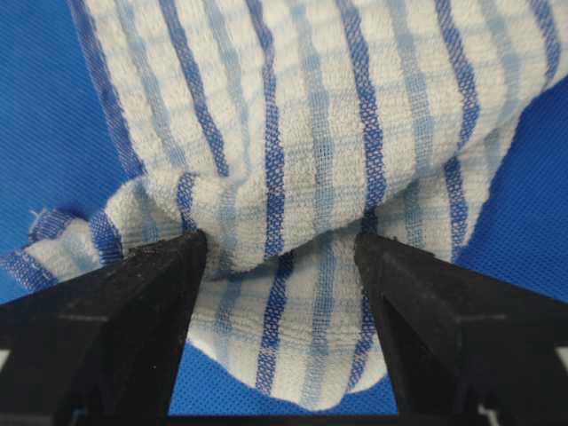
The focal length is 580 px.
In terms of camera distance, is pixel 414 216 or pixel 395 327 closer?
pixel 395 327

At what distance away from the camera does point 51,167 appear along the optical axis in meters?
0.182

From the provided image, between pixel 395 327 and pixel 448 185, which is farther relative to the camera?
pixel 448 185

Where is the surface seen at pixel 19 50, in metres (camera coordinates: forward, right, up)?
(0.185, -0.084, 0.055)

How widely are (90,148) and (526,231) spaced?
13.8 cm

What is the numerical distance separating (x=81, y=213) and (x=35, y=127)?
0.031 m

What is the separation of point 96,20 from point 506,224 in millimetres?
142

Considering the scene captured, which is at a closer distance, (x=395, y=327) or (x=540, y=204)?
(x=395, y=327)

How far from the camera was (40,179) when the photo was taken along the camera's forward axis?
18.1 centimetres

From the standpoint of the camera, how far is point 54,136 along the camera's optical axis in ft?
0.598

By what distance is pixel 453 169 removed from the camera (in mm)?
171

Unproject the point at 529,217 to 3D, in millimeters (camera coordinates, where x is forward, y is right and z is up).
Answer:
(178, 77, 1)

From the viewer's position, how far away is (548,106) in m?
0.180

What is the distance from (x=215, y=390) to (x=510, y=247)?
0.336 ft

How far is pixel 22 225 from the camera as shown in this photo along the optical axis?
0.181 m

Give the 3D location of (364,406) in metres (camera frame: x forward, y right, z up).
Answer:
(0.187, 0.027, -0.060)

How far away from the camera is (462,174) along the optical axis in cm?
17.1

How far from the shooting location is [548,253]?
177mm

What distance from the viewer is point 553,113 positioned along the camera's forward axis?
18.0cm

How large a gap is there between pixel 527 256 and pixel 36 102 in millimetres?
161
